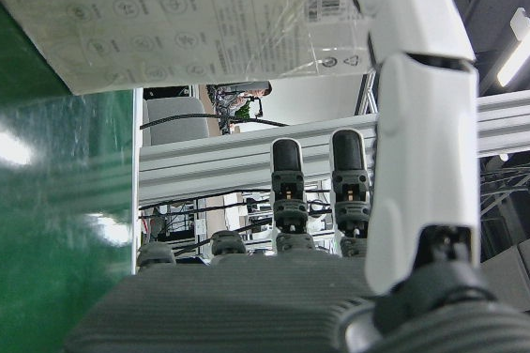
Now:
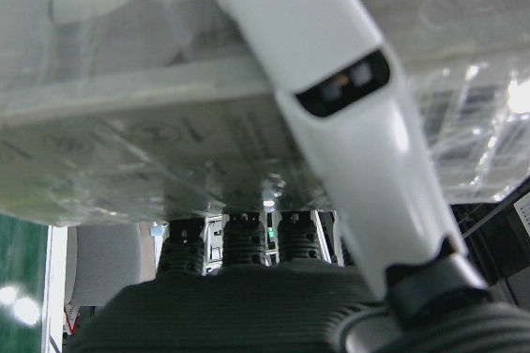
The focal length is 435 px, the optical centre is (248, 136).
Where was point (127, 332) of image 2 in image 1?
on the gripper
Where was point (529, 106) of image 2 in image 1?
out of view
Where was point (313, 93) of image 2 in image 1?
moved
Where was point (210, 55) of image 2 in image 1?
out of view
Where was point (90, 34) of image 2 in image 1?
out of view
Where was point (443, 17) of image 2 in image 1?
out of view
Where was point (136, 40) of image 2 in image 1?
out of view
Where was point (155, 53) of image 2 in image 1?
out of view
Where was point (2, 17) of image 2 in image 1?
out of view
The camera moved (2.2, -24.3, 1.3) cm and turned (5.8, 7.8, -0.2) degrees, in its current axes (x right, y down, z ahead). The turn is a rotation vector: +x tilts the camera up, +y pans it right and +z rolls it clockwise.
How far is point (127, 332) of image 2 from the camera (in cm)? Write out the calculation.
In image 1: it moves with the camera, so can't triangulate
Depth: about 10.1 cm
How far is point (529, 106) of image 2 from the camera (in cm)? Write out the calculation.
In image 1: out of view, so can't triangulate
Depth: about 10.7 cm
